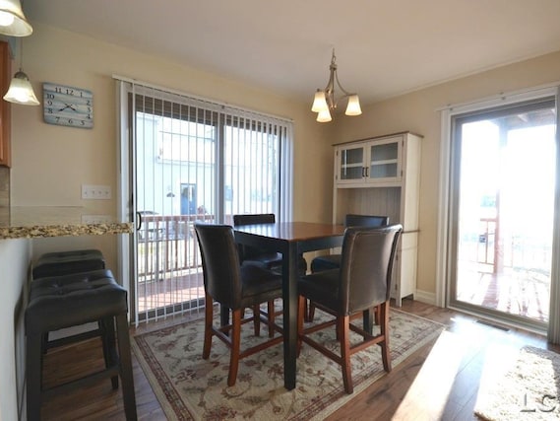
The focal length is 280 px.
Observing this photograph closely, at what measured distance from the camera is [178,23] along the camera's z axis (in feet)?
7.00

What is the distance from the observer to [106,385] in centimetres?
175

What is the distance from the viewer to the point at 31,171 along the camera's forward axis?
219 centimetres

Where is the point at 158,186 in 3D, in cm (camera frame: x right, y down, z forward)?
(-112, -22, 264)

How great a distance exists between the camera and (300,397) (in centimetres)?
159

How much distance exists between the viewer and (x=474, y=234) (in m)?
2.93

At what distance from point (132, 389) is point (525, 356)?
259 cm

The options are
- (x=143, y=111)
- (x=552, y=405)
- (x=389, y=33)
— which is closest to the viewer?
(x=552, y=405)

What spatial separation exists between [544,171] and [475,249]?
97 centimetres

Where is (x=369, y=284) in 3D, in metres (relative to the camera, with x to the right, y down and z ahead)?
(0.55, 0.45, 1.68)

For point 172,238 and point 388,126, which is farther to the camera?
point 388,126

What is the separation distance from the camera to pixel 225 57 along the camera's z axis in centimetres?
264

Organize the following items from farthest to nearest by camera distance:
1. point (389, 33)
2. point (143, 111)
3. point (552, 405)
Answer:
1. point (143, 111)
2. point (389, 33)
3. point (552, 405)

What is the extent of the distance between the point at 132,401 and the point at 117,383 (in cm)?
43

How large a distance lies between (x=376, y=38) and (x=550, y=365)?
2707 millimetres

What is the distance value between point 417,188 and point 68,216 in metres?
3.19

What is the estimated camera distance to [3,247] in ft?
3.49

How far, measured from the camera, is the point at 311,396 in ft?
5.21

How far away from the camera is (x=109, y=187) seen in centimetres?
248

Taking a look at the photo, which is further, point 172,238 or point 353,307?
point 172,238

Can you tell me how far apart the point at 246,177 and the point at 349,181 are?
133 centimetres

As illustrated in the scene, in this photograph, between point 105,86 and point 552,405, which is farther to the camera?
point 105,86

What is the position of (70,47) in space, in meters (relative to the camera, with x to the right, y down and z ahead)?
(-1.66, -1.29, 2.30)
